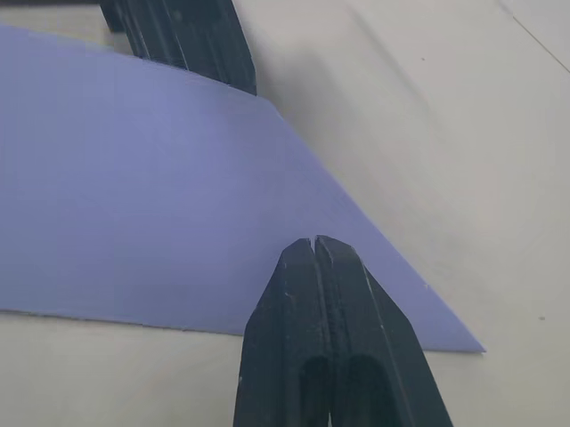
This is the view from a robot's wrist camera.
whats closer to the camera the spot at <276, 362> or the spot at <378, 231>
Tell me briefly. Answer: Going with the spot at <276, 362>.
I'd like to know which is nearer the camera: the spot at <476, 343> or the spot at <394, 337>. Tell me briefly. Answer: the spot at <394, 337>
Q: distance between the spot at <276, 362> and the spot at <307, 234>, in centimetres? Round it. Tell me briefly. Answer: Around 5 cm.
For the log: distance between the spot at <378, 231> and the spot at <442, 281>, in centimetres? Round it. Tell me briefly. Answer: 3 cm or so.
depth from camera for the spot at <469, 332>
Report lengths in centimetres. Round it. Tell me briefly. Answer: Roughly 11 cm from the viewpoint.
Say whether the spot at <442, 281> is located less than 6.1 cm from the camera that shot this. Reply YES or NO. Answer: NO
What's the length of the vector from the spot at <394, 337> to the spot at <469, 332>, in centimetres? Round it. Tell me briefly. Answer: 6 cm or so.
